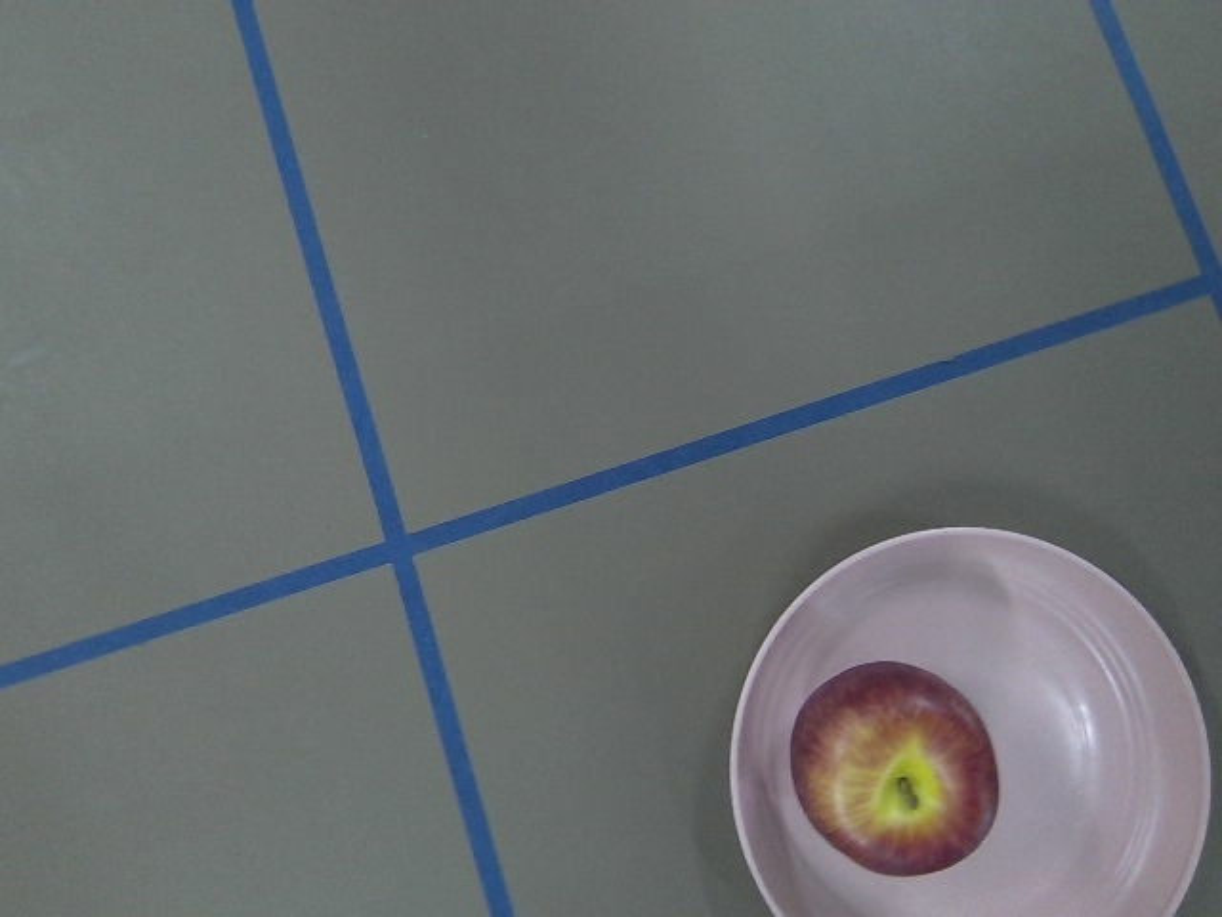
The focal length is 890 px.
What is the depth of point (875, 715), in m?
0.331
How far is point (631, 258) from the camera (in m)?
0.425
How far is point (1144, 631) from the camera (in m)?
0.379
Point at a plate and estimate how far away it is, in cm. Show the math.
Location: (1079, 688)
Edge pixels: (734, 722), (1201, 722)
Size in pixels = 1201 - 734 = 467 px
True size ≈ 19.8 cm
Depth = focal length * true size / size in pixels = 890 * 19.8 / 467 = 37.7 cm
